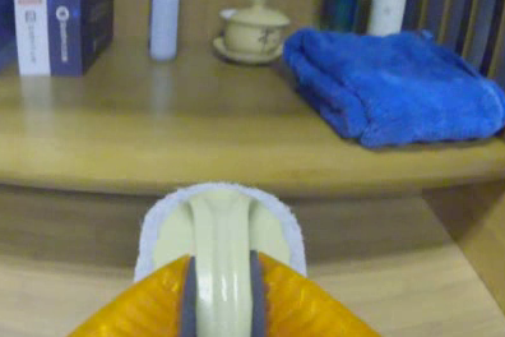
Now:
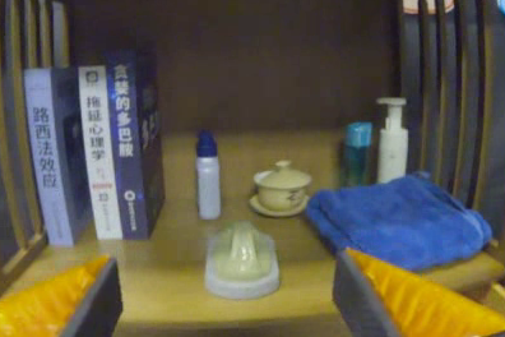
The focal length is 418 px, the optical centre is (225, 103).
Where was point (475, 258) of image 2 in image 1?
[491, 141]
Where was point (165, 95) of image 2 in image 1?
out of view
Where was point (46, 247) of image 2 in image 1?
out of view
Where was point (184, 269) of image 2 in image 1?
[118, 113]
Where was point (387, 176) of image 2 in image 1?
[380, 31]
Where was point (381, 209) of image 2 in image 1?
[379, 59]
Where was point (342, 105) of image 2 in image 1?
out of view
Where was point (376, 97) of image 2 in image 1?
out of view
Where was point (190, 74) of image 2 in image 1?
out of view
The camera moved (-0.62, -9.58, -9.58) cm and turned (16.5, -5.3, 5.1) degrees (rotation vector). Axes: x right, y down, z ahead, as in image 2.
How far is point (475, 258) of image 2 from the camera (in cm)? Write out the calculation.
Same point in image 1: (491, 141)
Lens distortion: too large to triangulate
Estimated depth ≈ 37.7 cm
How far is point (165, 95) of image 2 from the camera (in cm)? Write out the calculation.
Same point in image 1: out of view, so can't triangulate
Estimated depth ≈ 63.9 cm
